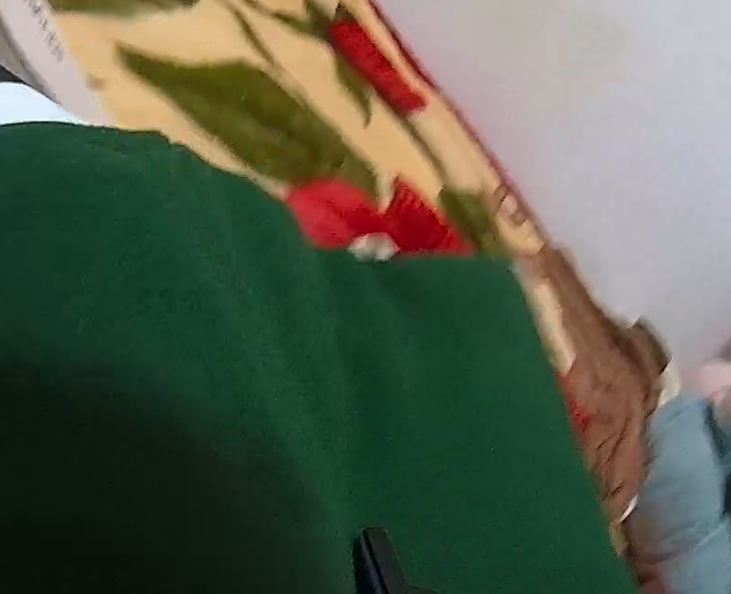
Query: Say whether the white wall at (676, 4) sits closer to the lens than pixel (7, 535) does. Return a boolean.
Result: false
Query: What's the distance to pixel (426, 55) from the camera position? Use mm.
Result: around 921 mm
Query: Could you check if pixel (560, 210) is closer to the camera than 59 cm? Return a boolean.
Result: false
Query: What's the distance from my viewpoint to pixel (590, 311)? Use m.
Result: around 0.722 m
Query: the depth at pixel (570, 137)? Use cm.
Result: around 89.3 cm
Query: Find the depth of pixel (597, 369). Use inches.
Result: around 25.8 in
